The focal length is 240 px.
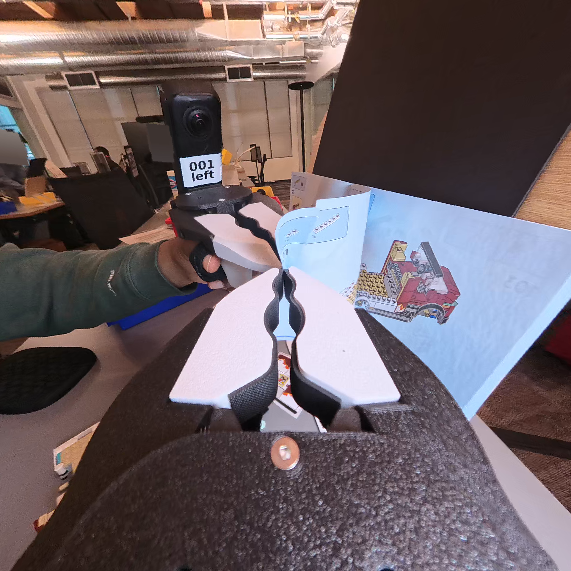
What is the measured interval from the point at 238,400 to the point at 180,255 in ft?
0.77

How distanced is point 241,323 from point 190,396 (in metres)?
0.03

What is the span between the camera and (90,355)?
1.476ft

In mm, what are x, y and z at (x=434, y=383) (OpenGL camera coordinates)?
(42, -28, -68)

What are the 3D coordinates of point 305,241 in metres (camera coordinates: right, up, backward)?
(0.013, 0.028, -0.149)

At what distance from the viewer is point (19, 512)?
262mm

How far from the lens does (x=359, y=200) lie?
16.2 cm

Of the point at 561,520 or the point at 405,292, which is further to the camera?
the point at 561,520

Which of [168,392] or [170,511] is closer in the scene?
[170,511]

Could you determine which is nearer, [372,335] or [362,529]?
[362,529]

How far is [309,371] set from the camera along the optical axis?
71mm

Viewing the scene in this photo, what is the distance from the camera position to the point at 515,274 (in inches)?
4.76

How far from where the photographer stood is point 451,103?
0.16m

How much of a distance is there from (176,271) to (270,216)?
150 mm

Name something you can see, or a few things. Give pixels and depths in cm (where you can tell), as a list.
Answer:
- dark board (448, 92): 16.3 cm
- red truck (411, 284): 17.3 cm
- sticker sheet (282, 380)

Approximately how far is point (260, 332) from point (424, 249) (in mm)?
139

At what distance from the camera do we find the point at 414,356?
0.08m

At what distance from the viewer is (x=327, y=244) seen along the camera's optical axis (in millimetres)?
157
